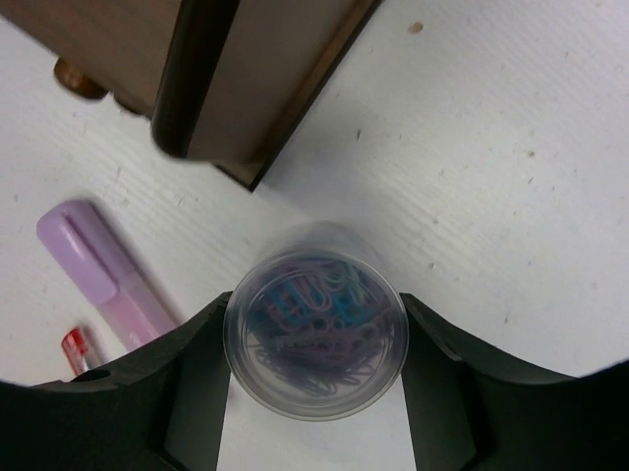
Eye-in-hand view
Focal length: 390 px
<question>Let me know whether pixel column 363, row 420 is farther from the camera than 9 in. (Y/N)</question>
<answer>N.</answer>
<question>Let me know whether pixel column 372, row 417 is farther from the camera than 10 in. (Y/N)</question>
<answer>N.</answer>
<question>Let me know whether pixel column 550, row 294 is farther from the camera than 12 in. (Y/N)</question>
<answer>N.</answer>
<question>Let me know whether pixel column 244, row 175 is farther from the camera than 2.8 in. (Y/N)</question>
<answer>Y.</answer>
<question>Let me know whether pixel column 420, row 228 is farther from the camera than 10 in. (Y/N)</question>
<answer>N.</answer>
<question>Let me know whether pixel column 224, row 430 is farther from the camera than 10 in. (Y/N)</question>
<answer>N.</answer>
